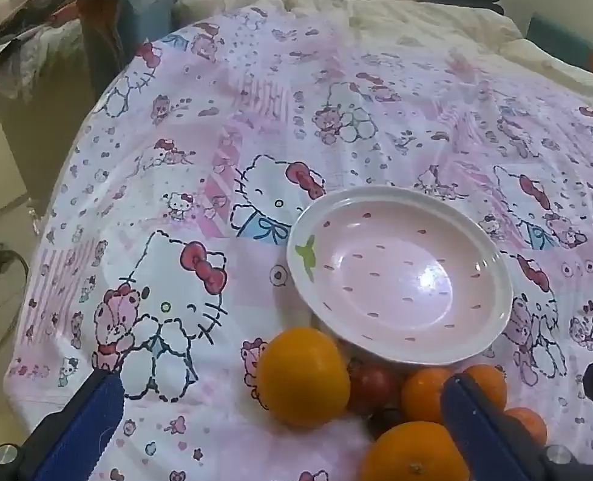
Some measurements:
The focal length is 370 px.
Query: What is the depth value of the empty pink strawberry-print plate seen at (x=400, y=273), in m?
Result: ~0.325 meters.
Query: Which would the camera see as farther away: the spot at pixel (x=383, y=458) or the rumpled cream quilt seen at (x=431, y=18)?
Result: The rumpled cream quilt seen at (x=431, y=18).
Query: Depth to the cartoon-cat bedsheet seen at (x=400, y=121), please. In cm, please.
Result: ~52.2 centimeters.
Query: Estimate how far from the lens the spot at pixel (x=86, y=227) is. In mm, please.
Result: ~326 millimeters.
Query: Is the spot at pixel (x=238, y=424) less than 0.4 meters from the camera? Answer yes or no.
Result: Yes.
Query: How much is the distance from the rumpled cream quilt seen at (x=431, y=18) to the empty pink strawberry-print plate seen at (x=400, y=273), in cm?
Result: ~121.6 centimeters.
